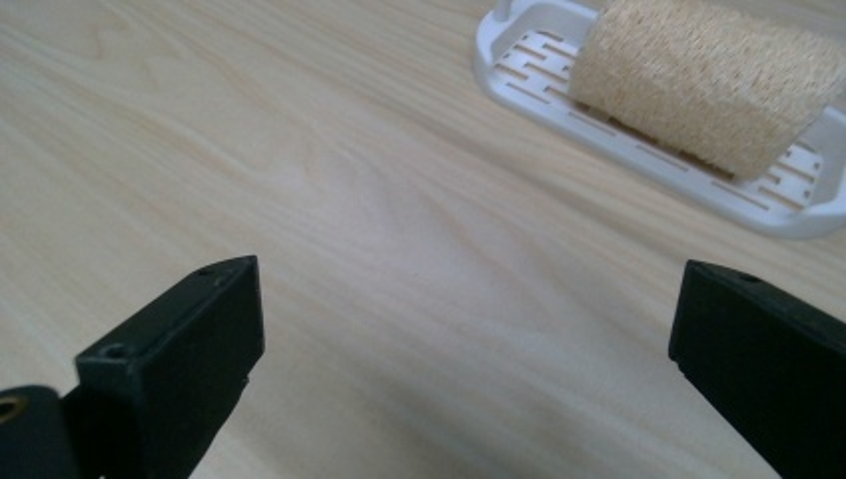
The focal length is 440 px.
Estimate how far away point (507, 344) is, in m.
0.140
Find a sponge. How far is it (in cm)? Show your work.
Location: (709, 80)
Edges: (596, 24), (813, 121)
Span in pixels = sqrt((813 - 596)^2 + (121 - 24)^2) = 238 px
Real span: about 7.6 cm
Depth = focal length * real span / span in pixels = 440 * 7.6 / 238 = 14.1 cm
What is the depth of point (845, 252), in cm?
15.9
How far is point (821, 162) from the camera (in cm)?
17.8
